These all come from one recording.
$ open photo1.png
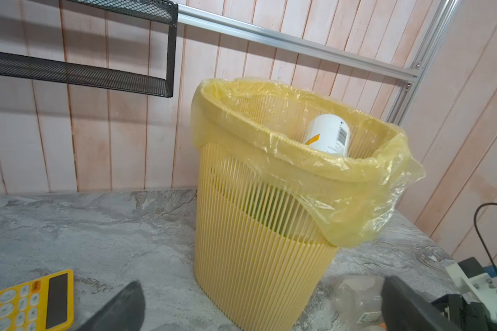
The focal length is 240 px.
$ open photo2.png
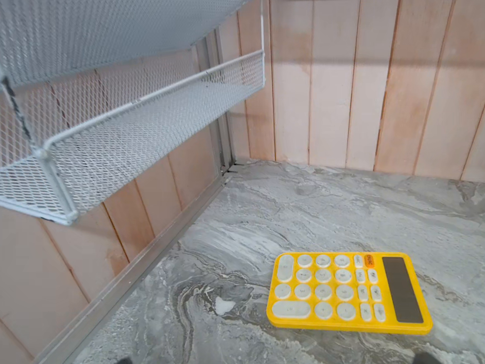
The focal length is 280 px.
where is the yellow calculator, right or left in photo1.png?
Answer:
left
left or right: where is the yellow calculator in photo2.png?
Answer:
right
